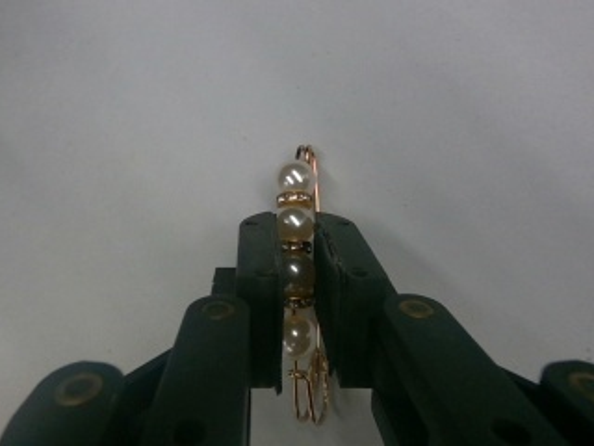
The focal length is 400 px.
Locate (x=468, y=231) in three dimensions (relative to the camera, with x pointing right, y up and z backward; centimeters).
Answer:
(4.7, -0.2, -11.5)

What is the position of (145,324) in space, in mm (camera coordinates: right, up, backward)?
(-45, -30, -117)

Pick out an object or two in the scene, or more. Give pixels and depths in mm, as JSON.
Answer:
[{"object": "pearl pin", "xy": [296, 270], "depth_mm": 91}]

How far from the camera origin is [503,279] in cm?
11.4

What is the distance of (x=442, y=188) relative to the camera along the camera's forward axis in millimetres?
117

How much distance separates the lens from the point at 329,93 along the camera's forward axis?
0.121 m

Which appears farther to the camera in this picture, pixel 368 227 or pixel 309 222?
pixel 368 227

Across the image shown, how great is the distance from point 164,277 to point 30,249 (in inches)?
1.82

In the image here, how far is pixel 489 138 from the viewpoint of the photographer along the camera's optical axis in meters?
0.117

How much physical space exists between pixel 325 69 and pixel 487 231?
0.065 metres

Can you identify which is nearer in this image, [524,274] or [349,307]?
[349,307]

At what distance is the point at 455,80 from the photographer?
0.119m

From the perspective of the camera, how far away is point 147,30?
0.415ft

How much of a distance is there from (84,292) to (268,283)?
7.7 cm

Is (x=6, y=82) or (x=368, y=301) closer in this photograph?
(x=368, y=301)

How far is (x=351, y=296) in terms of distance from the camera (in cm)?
7.2

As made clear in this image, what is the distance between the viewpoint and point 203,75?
124 mm
